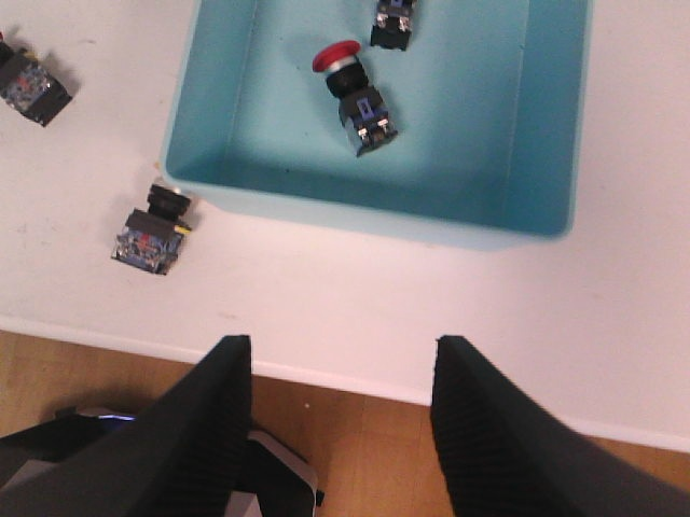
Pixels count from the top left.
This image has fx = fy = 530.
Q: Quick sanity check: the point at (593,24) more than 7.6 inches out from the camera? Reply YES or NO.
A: YES.
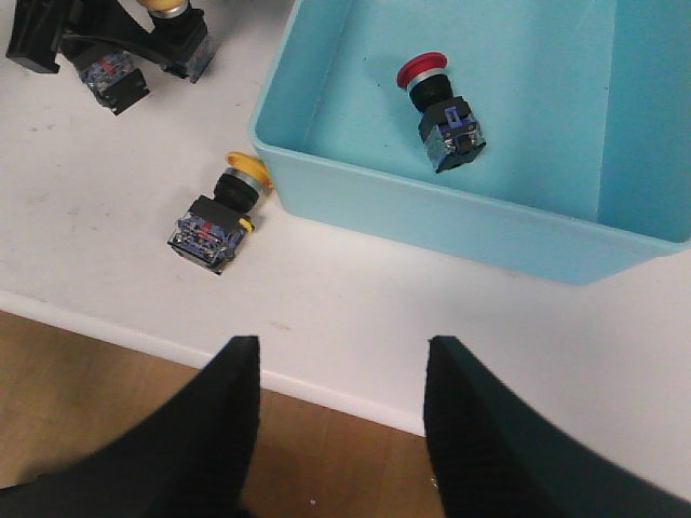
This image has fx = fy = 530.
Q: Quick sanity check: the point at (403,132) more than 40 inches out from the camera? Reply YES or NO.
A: NO.
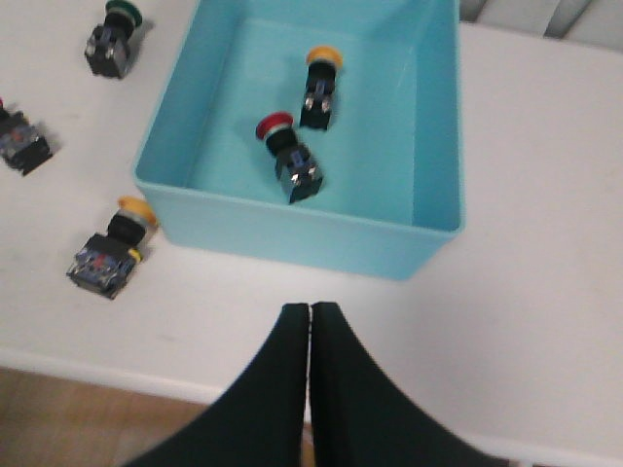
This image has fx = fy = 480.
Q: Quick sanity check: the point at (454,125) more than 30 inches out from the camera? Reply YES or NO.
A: NO.
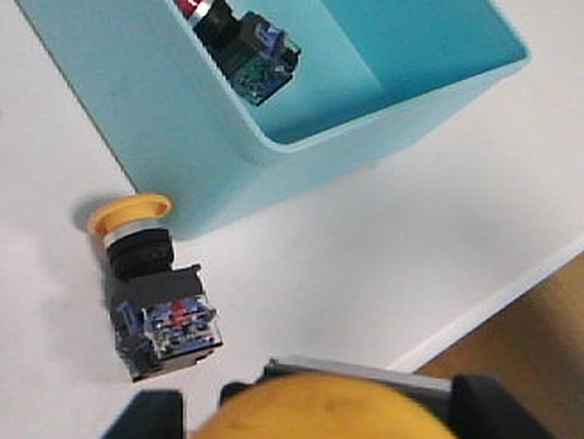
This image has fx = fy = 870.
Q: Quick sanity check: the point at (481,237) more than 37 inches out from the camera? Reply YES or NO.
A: NO.
